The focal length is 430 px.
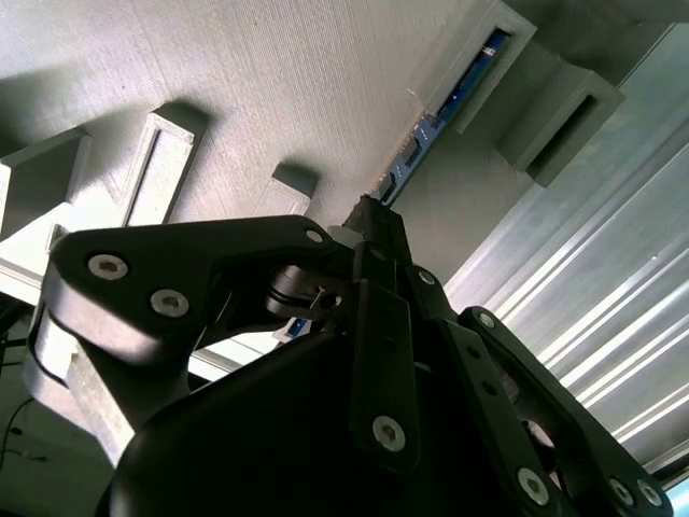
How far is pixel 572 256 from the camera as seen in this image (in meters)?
0.190

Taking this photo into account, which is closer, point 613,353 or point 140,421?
point 140,421

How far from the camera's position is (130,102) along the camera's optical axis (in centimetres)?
15.7

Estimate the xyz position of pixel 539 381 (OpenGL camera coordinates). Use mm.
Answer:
(50, -32, -107)

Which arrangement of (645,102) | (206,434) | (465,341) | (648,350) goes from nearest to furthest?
(206,434) < (465,341) < (645,102) < (648,350)

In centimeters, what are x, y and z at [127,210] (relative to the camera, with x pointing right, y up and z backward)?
(-8.6, 1.8, -16.9)

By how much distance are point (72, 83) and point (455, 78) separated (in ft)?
0.446

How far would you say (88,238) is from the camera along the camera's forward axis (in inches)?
3.11

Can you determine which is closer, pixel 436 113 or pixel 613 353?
pixel 436 113

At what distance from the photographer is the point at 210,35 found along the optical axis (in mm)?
144

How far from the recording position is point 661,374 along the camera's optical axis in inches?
8.78

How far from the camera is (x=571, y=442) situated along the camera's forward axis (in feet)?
0.308

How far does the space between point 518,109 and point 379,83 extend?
0.166ft

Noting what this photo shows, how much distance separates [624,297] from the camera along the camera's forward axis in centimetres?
20.0

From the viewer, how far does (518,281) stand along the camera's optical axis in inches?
7.77

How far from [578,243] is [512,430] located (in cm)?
13.5

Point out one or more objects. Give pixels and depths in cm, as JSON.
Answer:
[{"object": "grey holder plate", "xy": [269, 85], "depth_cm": 15.2}]

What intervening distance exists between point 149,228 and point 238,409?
44 millimetres
